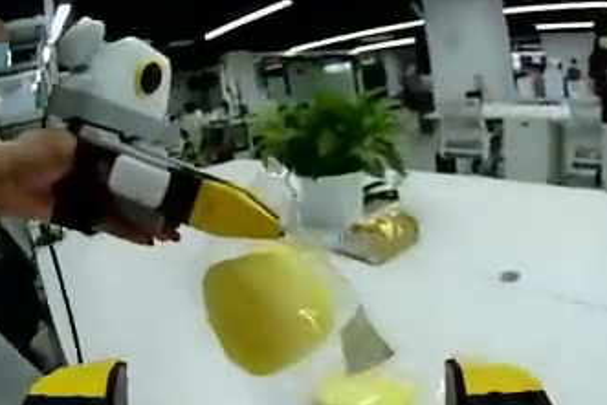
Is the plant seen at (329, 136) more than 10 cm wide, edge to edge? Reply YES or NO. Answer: YES.
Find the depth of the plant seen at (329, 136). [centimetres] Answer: 79.9
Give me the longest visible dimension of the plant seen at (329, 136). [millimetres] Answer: 320
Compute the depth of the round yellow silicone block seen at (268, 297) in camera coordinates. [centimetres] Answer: 20.3
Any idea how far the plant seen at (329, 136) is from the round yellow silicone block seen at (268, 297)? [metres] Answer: 0.630
